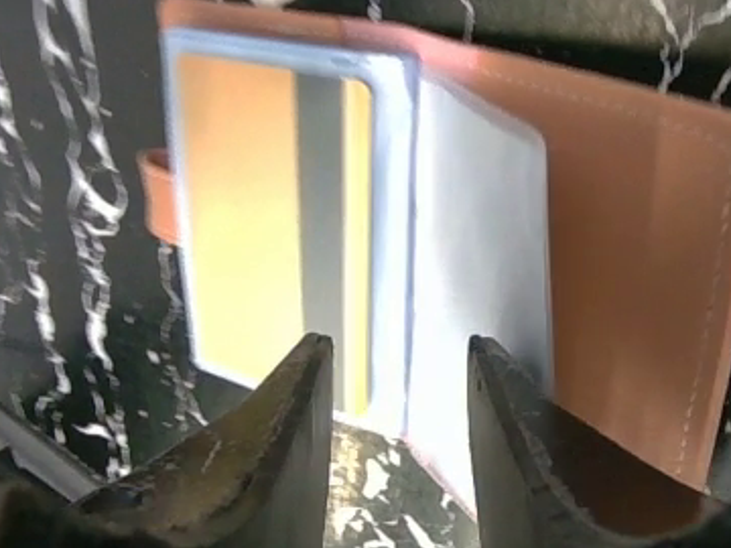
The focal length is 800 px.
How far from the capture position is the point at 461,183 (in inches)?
5.94

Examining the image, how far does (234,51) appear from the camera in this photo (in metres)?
0.180

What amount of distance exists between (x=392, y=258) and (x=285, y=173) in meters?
0.032

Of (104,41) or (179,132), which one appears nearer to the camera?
(179,132)

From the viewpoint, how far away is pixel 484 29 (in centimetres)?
15.6

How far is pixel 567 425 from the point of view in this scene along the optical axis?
0.098m

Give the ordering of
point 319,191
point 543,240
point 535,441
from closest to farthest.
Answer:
point 535,441, point 543,240, point 319,191

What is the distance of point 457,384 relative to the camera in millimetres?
173

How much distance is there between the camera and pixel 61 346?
0.313 meters

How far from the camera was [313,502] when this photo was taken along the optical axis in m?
0.115

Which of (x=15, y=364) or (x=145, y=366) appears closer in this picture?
(x=145, y=366)

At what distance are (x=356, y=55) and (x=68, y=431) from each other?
236 mm

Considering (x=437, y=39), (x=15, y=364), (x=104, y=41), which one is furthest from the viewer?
(x=15, y=364)

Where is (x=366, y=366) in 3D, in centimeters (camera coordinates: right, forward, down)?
(0.0, 19.5, 2.2)

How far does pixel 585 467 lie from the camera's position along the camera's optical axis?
0.277 feet

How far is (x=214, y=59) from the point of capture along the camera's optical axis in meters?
0.184

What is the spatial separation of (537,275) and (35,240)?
221mm

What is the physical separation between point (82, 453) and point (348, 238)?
20.8 centimetres

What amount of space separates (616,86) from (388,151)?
0.189 ft

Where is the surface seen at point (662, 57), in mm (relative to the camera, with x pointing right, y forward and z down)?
(53, 137, -38)

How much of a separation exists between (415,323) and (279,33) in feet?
0.242

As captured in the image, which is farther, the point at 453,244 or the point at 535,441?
the point at 453,244

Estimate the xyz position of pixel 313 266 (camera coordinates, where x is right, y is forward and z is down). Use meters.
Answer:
(-0.012, 0.191, -0.002)
